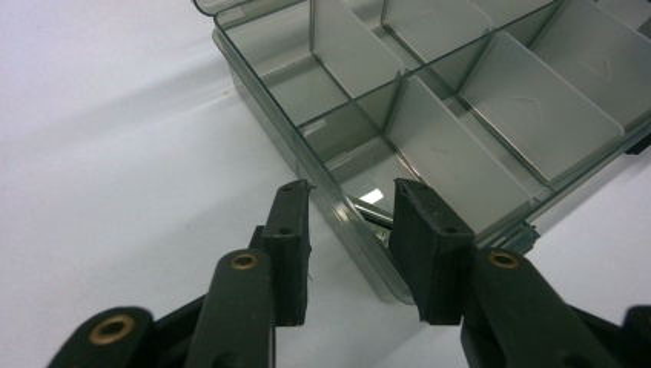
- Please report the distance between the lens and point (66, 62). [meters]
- Approx. 0.175 meters.
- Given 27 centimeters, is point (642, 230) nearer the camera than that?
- Yes.
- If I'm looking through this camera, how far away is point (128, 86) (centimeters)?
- Approx. 17.0 centimeters.
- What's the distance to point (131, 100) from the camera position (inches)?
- Approx. 6.6 inches.
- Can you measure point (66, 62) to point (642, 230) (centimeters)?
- Approx. 29.2 centimeters.
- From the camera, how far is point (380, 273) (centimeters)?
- Approx. 9.4 centimeters.
